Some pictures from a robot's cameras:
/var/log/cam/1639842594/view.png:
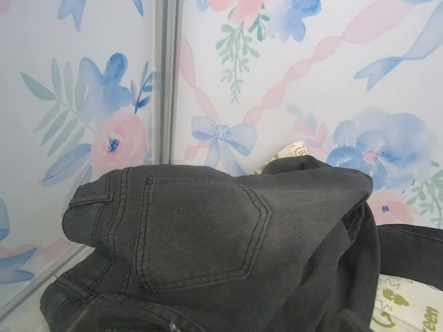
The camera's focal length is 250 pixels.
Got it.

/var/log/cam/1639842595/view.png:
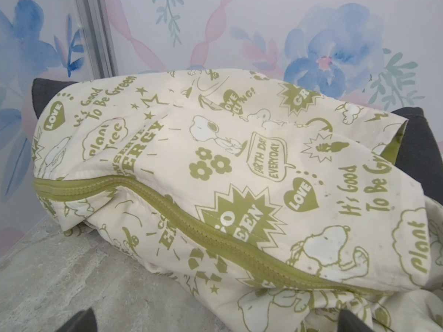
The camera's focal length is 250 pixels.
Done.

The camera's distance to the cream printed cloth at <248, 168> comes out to 19.8 centimeters.
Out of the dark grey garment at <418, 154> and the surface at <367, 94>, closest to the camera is the dark grey garment at <418, 154>.
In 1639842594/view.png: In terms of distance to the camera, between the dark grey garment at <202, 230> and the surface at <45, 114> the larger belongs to the surface at <45, 114>.
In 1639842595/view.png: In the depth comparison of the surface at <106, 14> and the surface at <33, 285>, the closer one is the surface at <33, 285>.
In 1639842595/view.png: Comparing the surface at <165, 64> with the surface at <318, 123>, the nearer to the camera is the surface at <318, 123>.
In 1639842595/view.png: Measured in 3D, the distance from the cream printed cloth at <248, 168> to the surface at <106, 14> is 41.5 centimeters.
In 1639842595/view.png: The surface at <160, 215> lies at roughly 18.8 centimeters from the camera.
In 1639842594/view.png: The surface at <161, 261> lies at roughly 23.5 centimeters from the camera.
